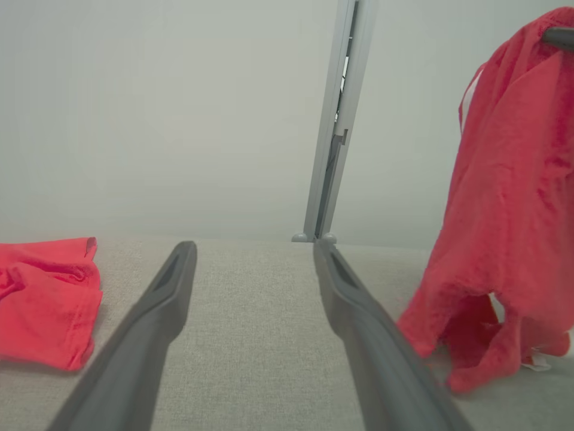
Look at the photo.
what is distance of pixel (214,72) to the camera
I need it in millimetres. It's 568 millimetres away.
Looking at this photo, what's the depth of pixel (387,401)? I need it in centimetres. That's 5.8 centimetres.
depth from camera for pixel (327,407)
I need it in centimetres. About 21.9 centimetres from the camera.
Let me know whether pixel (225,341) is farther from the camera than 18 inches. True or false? false
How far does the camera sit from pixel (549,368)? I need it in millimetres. I'd say 276 millimetres.
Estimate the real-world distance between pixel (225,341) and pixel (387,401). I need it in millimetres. I get 225 millimetres.
